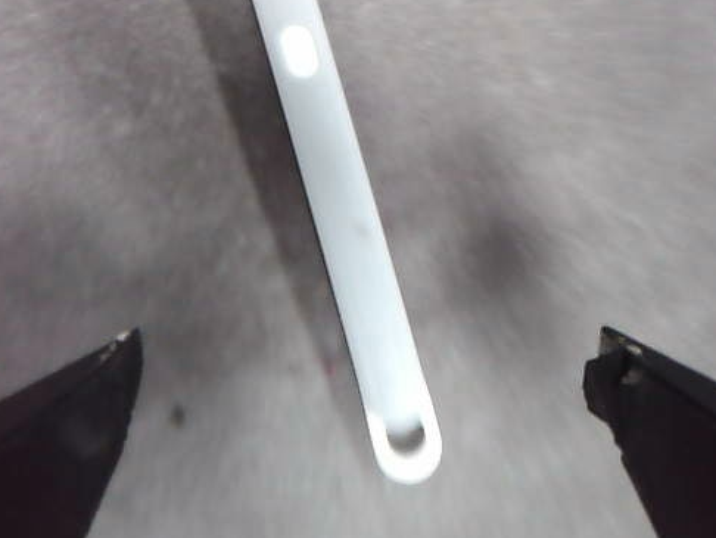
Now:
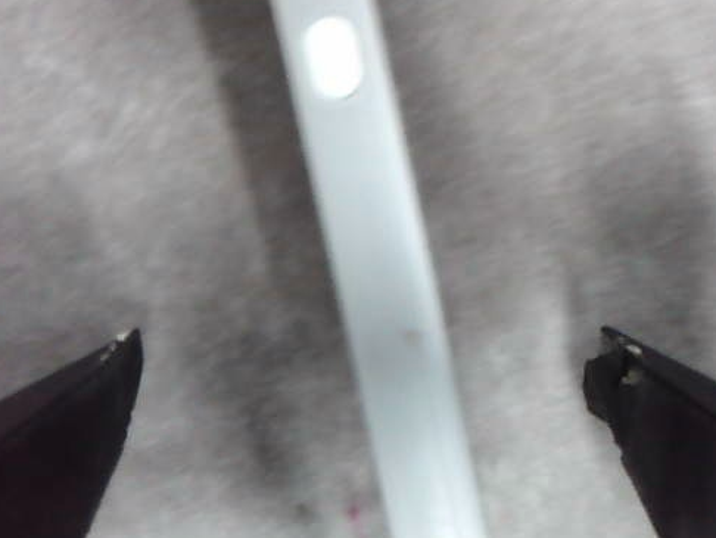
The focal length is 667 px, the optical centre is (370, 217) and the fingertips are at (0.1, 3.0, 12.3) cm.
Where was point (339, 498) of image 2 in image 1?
[318, 360]
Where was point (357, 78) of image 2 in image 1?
[315, 66]
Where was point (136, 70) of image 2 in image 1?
[158, 73]
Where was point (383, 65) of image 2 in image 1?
[331, 60]
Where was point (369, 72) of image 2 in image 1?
[322, 63]
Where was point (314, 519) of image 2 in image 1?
[302, 376]
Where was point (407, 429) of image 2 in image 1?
[365, 302]
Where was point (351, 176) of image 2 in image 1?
[313, 132]
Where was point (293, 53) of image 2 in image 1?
[273, 50]
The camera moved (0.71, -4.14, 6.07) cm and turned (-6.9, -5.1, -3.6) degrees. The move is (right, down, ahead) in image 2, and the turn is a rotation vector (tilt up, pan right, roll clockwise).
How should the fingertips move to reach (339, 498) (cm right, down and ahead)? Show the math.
Same point in image 1: (318, 360)
Lens distortion: small
Without the rotation = (318, 360) rotated by (6.9, 5.1, 3.6) degrees = (372, 276)
Disparity in y = 276 − 498 = -222 px
Pixels from centre = 276 − 217 = 59 px
Depth = (focal length × move down − pixels from centre × move ahead) / disparity = (667 × (-4.14) − 59 × 6.07) / (-222) = (-2761.38 − 358.13) / (-222) = -3119.51 / (-222) = 14.1 cm
Right of the camera = (x − centre x) × depth / focal length = (339 − 370) × 14.1 / 667 = -0.7 cm
Down from the camera = (y − centre y) × depth / focal length = (498 − 217) × 14.1 / 667 = 5.9 cm
Offset = (right, down, depth) − fingertips = (-0.7, 5.9, 14.1) − (0.1, 3.0, 12.3) = (-0.8, 2.9, 1.8) cm
Between the fingers? no
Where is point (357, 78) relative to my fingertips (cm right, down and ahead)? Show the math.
Same point in image 1: (315, 66)
Lens distortion: small
Without the rotation = (315, 66) rotated by (6.9, 5.1, 3.6) degrees = (386, -22)
Disparity in y = -22 − 78 = -100 px
Pixels from centre = -22 − 217 = -239 px
Depth = (focal length × move down − pixels from centre × move ahead) / disparity = (667 × (-4.14) − (-239) × 6.07) / (-100) = (-2761.38 − (-1450.73)) / (-100) = -1310.65 / (-100) = 13.1 cm
Right of the camera = (x − centre x) × depth / focal length = (357 − 370) × 13.1 / 667 = -0.3 cm
Down from the camera = (y − centre y) × depth / focal length = (78 − 217) × 13.1 / 667 = -2.7 cm
Offset = (right, down, depth) − fingertips = (-0.3, -2.7, 13.1) − (0.1, 3.0, 12.3) = (-0.4, -5.7, 0.8) cm
Between the fingers? no
